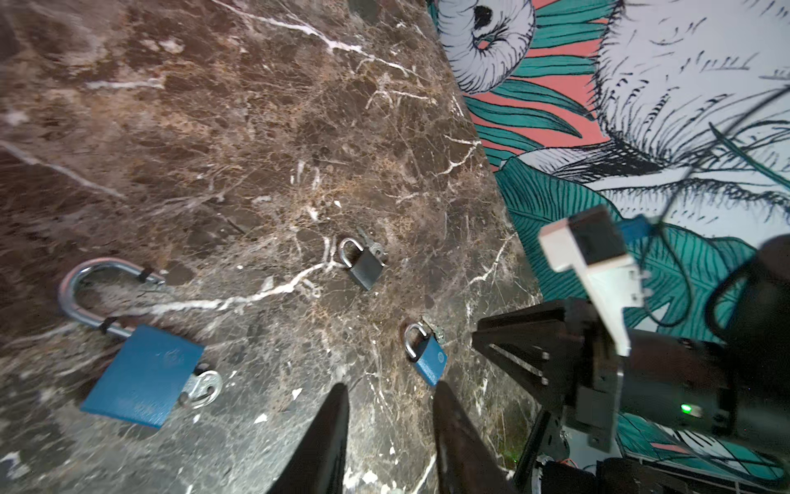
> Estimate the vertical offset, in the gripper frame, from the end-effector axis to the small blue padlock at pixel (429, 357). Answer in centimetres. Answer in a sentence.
The up/down move of the end effector in its own frame that lines it up with the small blue padlock at pixel (429, 357) is 15.3cm down.
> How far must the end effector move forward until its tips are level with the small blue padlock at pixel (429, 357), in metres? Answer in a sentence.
Moving straight along its axis, the tool tip reaches the level of the small blue padlock at pixel (429, 357) after 0.151m.
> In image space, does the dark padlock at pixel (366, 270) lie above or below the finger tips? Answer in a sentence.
The dark padlock at pixel (366, 270) appears above the finger tips in the 2D image.
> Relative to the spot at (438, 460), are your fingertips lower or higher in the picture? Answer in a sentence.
In the picture, the fingertips appear higher than the spot at (438, 460).
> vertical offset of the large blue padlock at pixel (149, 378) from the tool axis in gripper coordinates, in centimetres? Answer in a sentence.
The up/down move of the end effector in its own frame that lines it up with the large blue padlock at pixel (149, 378) is 5.0cm down.
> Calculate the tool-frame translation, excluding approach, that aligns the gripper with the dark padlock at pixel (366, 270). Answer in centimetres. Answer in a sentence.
Aligning the claw with the dark padlock at pixel (366, 270) in gripper coordinates takes 1.7cm left and 6.2cm down.
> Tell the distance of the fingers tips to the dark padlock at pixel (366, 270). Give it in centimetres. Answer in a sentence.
The gap from the gripper tips to the dark padlock at pixel (366, 270) is around 18.4cm.
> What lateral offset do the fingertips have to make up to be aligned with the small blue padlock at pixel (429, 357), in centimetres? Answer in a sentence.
For the fingers to line up with the small blue padlock at pixel (429, 357), the hand should shift 4.8cm right.
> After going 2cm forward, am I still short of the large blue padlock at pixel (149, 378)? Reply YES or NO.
YES
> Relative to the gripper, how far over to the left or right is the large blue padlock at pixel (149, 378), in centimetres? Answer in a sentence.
Compared with the fingertips, the large blue padlock at pixel (149, 378) sits off to the side by 13.4cm left.
